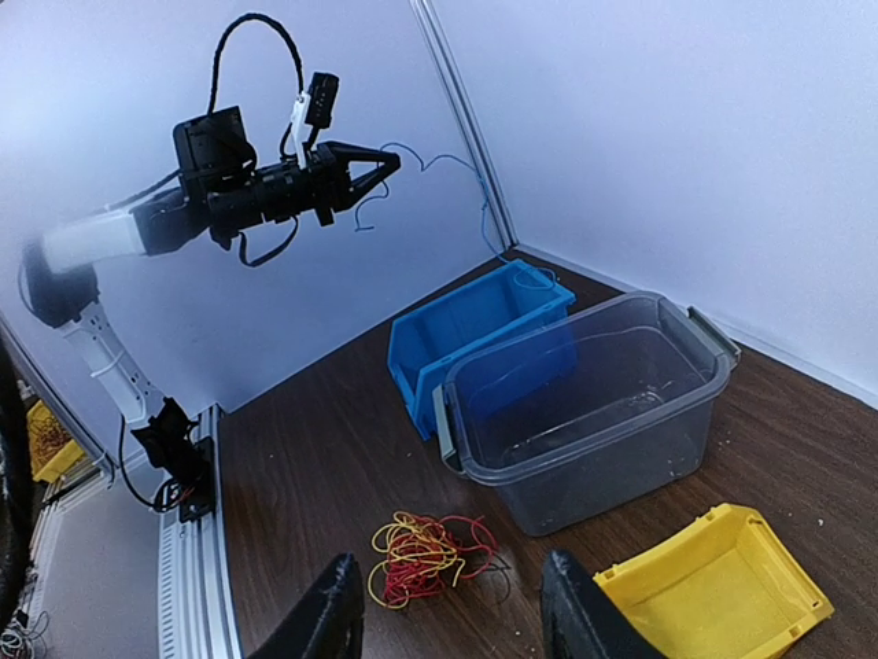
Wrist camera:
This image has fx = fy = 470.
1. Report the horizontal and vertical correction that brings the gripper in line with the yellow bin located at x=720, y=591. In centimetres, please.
22.7 cm right and 23.4 cm down to line up with the yellow bin located at x=720, y=591.
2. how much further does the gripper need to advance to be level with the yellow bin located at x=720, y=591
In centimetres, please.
The yellow bin located at x=720, y=591: 12.3 cm.
